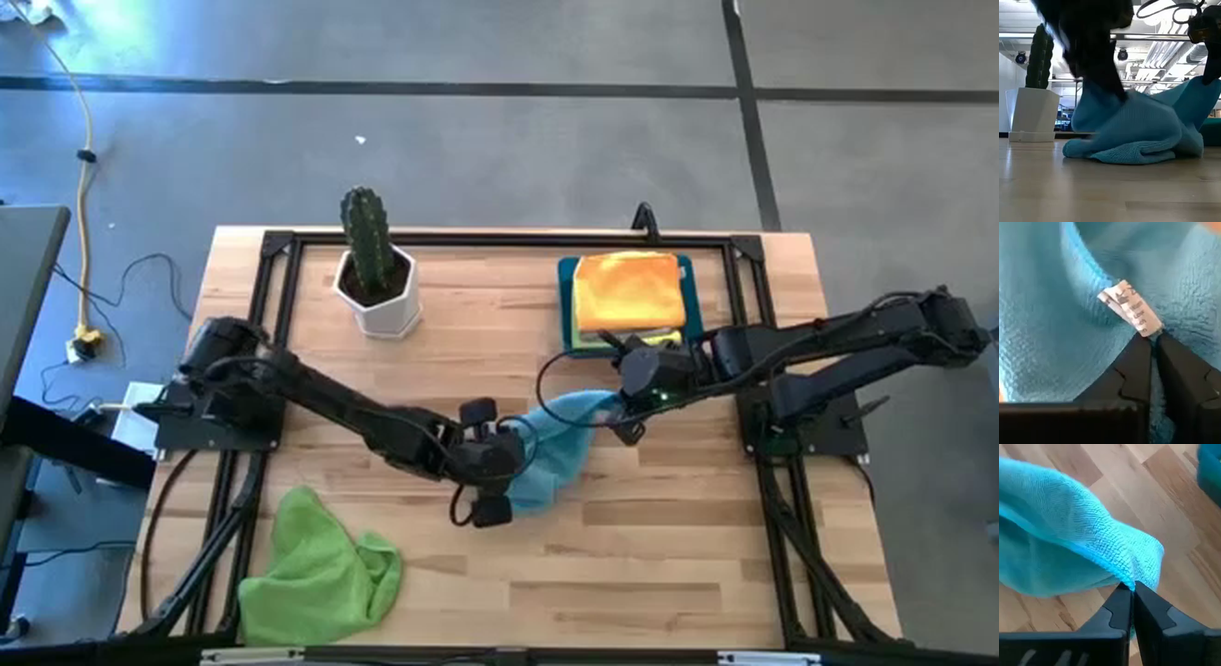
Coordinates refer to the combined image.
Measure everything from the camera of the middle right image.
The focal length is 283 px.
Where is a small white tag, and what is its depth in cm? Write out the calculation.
Pixel: (1130, 307)
Endpoints: (1123, 320), (1142, 298)
Apparent span = √((1142 − 1123)² + (320 − 298)²) = 29 px
Actual span ≈ 1.1 cm
Depth = focal length × actual span ÷ apparent span = 283 × 1.1 ÷ 29 = 10.7 cm
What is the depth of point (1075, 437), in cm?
3.5
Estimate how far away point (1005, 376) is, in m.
0.116
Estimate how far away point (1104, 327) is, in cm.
12.5
